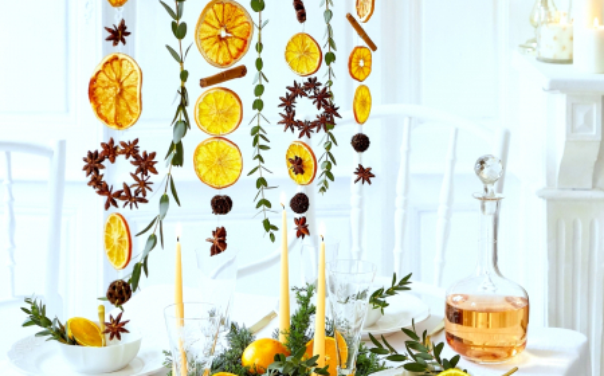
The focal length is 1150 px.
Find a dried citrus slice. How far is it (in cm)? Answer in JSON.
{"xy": [117, 91], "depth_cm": 108.1}
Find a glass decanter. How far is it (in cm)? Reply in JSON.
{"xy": [487, 290], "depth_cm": 175.4}
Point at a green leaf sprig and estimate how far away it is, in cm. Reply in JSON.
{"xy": [46, 322], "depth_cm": 158.0}
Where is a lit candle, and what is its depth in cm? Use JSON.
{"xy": [283, 277], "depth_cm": 153.7}
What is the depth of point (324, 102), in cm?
124.0
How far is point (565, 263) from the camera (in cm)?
258.2
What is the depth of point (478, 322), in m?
1.748
